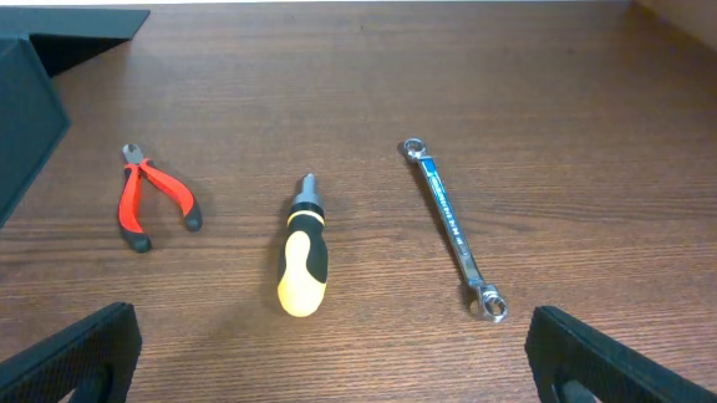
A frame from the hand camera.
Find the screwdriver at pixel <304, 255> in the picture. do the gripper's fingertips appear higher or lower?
lower
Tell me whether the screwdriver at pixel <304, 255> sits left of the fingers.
yes
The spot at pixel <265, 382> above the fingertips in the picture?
no
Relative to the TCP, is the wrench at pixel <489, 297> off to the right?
yes
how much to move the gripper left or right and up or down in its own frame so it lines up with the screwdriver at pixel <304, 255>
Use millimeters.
left by 17 mm and down by 68 mm
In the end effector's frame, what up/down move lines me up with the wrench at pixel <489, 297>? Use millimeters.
down by 97 mm
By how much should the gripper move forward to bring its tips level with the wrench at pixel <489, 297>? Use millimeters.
~122 mm
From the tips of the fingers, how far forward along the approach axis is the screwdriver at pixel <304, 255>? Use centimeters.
~12.4 cm
